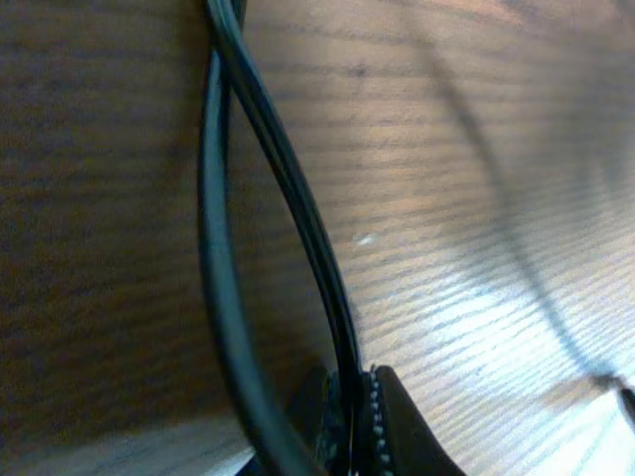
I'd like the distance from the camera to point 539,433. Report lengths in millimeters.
174 mm
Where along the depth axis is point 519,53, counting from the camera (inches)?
4.7 in
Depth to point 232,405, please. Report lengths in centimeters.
8.7 cm
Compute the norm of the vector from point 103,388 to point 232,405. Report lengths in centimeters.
2.4 cm
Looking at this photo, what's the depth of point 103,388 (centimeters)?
7.2 cm
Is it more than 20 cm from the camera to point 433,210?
No
